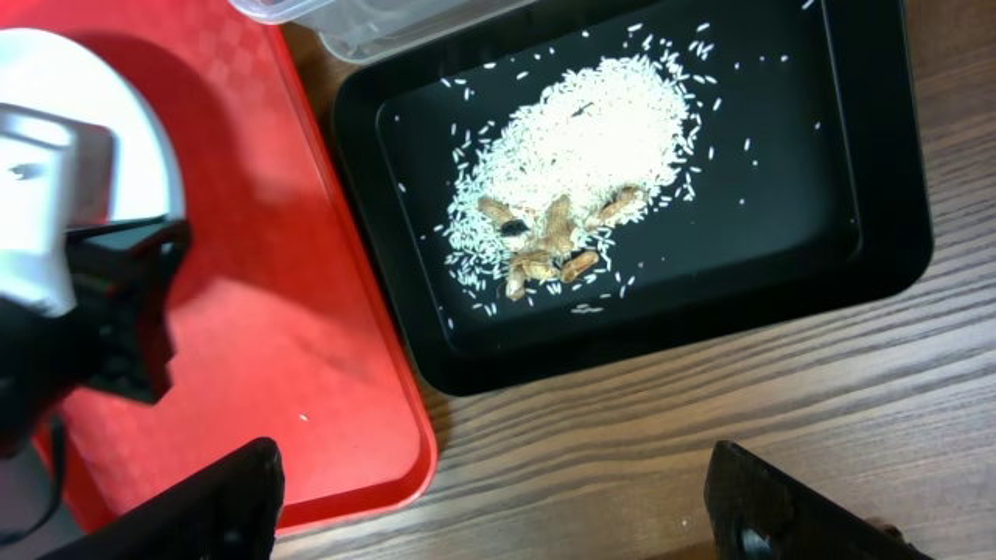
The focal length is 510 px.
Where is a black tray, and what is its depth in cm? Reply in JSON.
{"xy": [817, 248], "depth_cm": 28.3}
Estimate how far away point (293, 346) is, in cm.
33.9
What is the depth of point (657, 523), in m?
0.336
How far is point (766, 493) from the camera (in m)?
0.075
